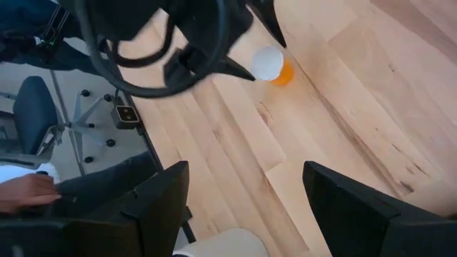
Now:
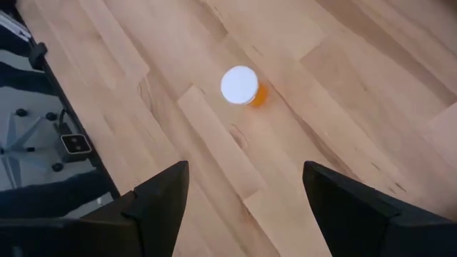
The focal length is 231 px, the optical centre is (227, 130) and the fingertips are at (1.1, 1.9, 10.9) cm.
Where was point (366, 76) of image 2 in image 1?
[395, 57]
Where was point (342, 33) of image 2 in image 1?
[373, 14]
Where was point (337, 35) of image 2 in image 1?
[368, 17]
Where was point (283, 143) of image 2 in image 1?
[305, 120]
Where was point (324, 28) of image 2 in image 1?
[356, 10]
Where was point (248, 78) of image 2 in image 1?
[274, 55]
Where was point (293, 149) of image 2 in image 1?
[313, 126]
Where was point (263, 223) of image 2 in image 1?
[281, 195]
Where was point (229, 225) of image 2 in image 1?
[250, 193]
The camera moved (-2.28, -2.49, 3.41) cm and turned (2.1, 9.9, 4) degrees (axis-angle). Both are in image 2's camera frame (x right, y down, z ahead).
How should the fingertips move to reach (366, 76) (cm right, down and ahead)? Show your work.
In image 1: (395, 57)
Lens distortion: small
With the camera's turn undone = (395, 57) rotated by (-2.1, -9.9, -4) degrees = (335, 64)
Shift in x = 335 - 366 = -31 px
Pixels from centre = 335 - 227 = 108 px
Depth = (focal length · move right - pixels from centre · move ahead) / shift = (231 · (-2.28) - 108 · 3.41) / (-31) = (-526.68 - 368.28) / (-31) = -894.96 / (-31) = 28.9 cm
Right of the camera ≈ 17.6 cm
Down from the camera ≈ -6.8 cm
Offset = (right, down, depth) - fingertips = (17.6, -6.8, 28.9) - (1.1, 1.9, 10.9) = (16.5, -8.7, 18.0) cm
If I closed now, would that point be between the fingertips? no
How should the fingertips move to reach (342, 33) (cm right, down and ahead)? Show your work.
In image 1: (373, 14)
Lens distortion: small
With the camera's turn undone = (373, 14) rotated by (-2.1, -9.9, -4) degrees = (313, 26)
Shift in x = 313 - 342 = -29 px
Pixels from centre = 313 - 227 = 86 px
Depth = (focal length · move right - pixels from centre · move ahead) / shift = (231 · (-2.28) - 86 · 3.41) / (-29) = (-526.68 - 293.26) / (-29) = -819.94 / (-29) = 28.3 cm
Right of the camera ≈ 14.3 cm
Down from the camera ≈ -12.0 cm
Offset = (right, down, depth) - fingertips = (14.3, -12.0, 28.3) - (1.1, 1.9, 10.9) = (13.2, -13.9, 17.4) cm
If I closed now, would that point be between the fingertips? no
